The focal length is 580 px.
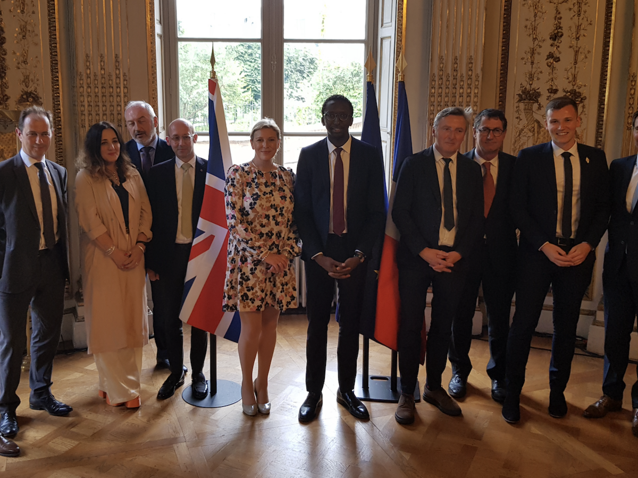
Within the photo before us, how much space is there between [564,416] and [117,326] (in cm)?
252

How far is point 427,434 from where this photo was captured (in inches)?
120

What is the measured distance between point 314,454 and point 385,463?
0.34m

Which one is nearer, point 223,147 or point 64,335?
point 223,147

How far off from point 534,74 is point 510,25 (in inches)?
16.1

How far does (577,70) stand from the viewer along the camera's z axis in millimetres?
4330

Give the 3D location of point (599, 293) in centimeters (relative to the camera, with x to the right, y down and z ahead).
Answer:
(213, 41, 451)

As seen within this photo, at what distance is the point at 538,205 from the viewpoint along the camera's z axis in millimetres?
3093

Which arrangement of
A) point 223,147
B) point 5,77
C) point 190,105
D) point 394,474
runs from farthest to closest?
1. point 190,105
2. point 5,77
3. point 223,147
4. point 394,474

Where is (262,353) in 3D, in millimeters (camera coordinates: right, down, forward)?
(-306, 620, 3134)

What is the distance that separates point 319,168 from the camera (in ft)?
9.87

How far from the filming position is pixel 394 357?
11.5 feet

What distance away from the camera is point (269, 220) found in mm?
2954

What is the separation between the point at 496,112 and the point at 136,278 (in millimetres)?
2207

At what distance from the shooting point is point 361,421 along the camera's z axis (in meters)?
3.17

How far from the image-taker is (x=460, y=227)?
10.0ft

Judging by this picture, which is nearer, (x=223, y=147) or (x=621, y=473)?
(x=621, y=473)

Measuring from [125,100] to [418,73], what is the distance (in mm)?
2232

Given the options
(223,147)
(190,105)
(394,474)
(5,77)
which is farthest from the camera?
(190,105)

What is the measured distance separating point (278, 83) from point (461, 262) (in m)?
2.71

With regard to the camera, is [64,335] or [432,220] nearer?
[432,220]

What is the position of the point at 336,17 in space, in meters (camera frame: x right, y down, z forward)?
(0.15, -1.91, 5.03)

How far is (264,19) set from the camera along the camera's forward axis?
16.3 feet
